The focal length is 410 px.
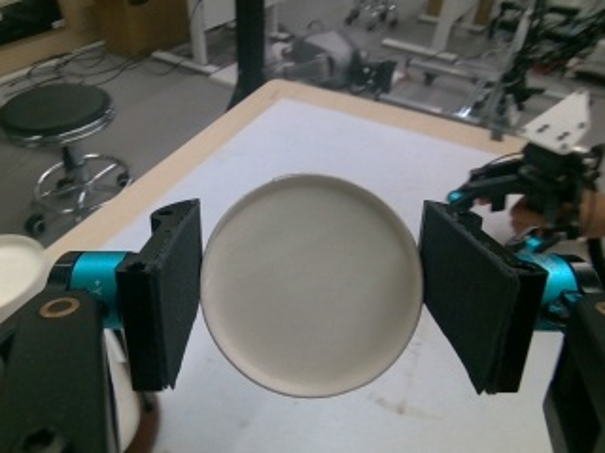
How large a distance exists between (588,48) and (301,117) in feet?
9.099

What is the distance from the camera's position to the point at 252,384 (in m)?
0.360

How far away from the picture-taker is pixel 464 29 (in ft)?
10.332

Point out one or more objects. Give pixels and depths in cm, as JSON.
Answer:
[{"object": "white cup", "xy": [309, 284], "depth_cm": 10.0}]

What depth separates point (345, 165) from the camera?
624 mm

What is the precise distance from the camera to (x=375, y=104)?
0.801 meters

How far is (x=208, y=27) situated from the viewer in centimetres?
222.1

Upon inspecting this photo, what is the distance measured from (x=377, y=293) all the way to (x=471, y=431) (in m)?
0.317

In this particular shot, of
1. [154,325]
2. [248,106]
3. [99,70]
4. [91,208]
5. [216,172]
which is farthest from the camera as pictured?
[99,70]

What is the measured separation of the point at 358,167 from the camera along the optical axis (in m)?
0.624

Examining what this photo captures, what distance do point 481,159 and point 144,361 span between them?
67.8 centimetres

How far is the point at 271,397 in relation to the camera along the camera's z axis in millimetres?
353

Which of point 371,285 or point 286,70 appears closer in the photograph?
point 371,285

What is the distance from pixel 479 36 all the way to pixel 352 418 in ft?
10.983

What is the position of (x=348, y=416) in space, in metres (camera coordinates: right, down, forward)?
(0.038, 0.160, 0.348)

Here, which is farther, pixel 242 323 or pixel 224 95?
pixel 224 95

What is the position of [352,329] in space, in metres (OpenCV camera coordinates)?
(0.012, 0.024, 0.099)

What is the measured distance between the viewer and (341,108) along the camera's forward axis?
30.61 inches
